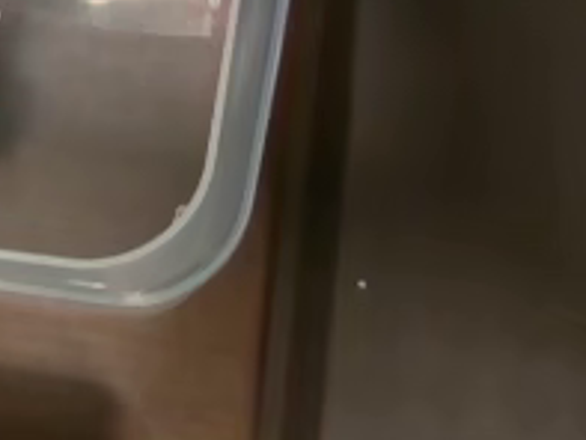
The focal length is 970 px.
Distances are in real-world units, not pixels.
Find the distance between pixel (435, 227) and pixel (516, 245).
19mm
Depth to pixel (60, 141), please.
244mm
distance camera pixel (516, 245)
243mm
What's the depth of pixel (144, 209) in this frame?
241mm
